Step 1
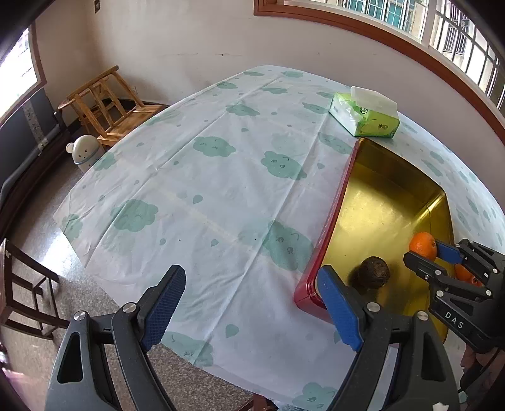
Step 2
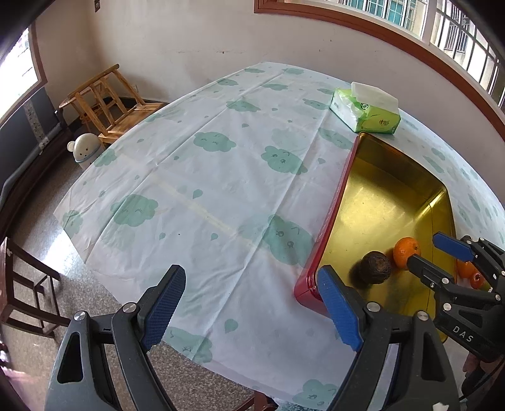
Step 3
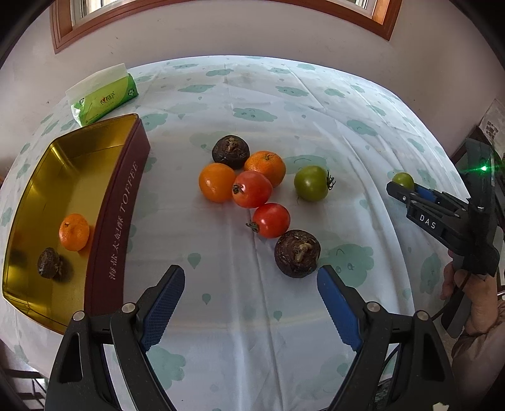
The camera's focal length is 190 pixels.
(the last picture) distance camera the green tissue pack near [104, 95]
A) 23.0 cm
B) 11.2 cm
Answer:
A)
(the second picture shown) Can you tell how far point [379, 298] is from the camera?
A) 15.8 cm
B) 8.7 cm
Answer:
A)
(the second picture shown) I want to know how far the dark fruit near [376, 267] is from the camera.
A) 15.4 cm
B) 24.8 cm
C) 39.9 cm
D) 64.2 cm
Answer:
A)
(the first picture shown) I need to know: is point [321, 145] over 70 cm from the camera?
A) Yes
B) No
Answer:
B)
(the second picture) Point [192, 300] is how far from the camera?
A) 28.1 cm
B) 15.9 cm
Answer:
B)
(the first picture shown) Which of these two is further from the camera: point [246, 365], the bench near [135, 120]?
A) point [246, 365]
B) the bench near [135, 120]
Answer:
B)
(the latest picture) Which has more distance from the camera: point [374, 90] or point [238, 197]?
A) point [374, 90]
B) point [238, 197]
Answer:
A)
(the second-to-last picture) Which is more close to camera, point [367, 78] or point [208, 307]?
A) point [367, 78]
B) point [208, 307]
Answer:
B)
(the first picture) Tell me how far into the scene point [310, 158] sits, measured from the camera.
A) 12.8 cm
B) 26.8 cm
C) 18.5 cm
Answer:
B)
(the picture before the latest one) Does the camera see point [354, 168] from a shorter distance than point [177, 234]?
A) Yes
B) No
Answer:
B)
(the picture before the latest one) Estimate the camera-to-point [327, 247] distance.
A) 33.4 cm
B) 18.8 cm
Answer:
B)
